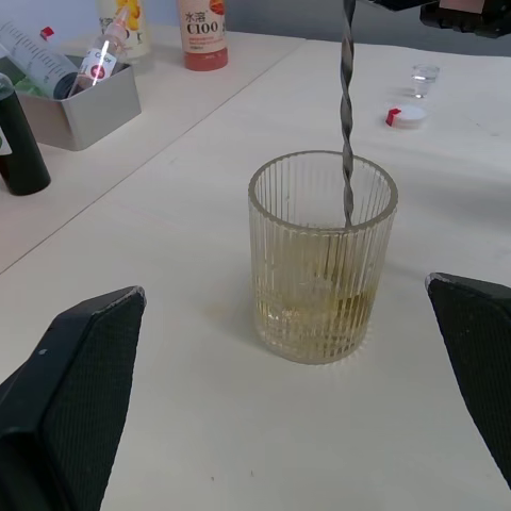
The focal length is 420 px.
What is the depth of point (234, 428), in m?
0.206
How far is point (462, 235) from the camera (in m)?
0.300
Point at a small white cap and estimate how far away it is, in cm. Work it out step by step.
Pixel: (402, 116)
Edges: (388, 116), (426, 116)
Apparent size = 426 − 388 = 38 px
Real size ≈ 4.1 cm
Depth = focal length × real size / apparent size = 420 × 4.1 / 38 = 45.3 cm
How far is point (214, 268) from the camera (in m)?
0.289
